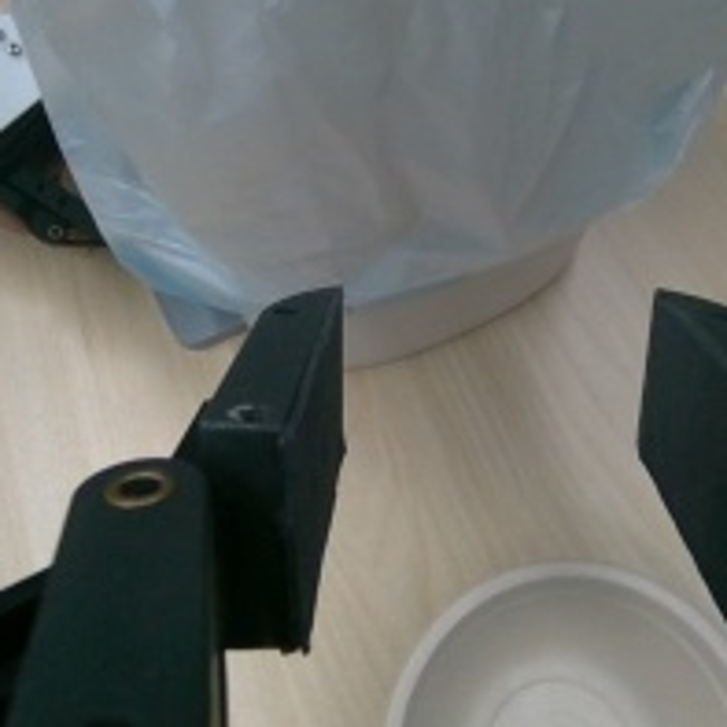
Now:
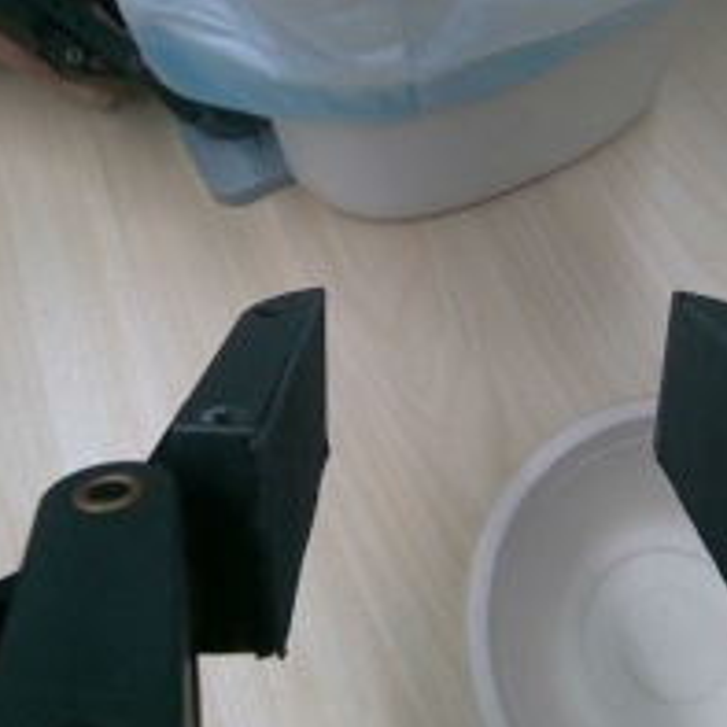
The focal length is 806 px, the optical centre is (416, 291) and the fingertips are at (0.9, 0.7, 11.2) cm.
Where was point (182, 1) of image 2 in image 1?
[153, 231]
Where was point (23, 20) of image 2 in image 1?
[11, 203]
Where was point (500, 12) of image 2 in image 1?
[417, 266]
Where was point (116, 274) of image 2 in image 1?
[89, 414]
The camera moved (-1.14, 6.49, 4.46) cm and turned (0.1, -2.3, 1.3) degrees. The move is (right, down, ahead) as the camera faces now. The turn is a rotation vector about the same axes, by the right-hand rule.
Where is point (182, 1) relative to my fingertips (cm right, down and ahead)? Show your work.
Same point in image 1: (153, 231)
Lens distortion: small
Corrected for the turn = (153, 231) rotated by (-0.1, 2.3, -1.3) degrees = (187, 239)
Disparity in y = 239 - 1 = 238 px
Pixels from centre = 239 - 291 = -52 px
Depth = (focal length * move down - pixels from centre * move ahead) / disparity = (806 * 6.49 - (-52) * 4.46) / 238 = (5230.94 - (-231.92)) / 238 = 5462.86 / 238 = 23.0 cm
Right of the camera = (x - centre x) * depth / focal length = (182 - 416) * 23.0 / 806 = -6.7 cm
Down from the camera = (y - centre y) * depth / focal length = (1 - 291) * 23.0 / 806 = -8.3 cm
Offset = (right, down, depth) - fingertips = (-6.7, -8.3, 23.0) - (0.9, 0.7, 11.2) = (-7.6, -9.0, 11.8) cm
Between the fingers? no
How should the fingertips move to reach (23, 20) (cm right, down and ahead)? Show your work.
Same point in image 1: (11, 203)
Lens distortion: small
Corrected for the turn = (11, 203) rotated by (-0.1, 2.3, -1.3) degrees = (49, 215)
Disparity in y = 215 - 20 = 195 px
Pixels from centre = 215 - 291 = -76 px
Depth = (focal length * move down - pixels from centre * move ahead) / disparity = (806 * 6.49 - (-76) * 4.46) / 195 = (5230.94 - (-338.96)) / 195 = 5569.9 / 195 = 28.6 cm
Right of the camera: about -14.1 cm
Down from the camera: about -9.7 cm
Offset = (right, down, depth) - fingertips = (-14.1, -9.7, 28.6) - (0.9, 0.7, 11.2) = (-15.0, -10.4, 17.4) cm
Between the fingers? no
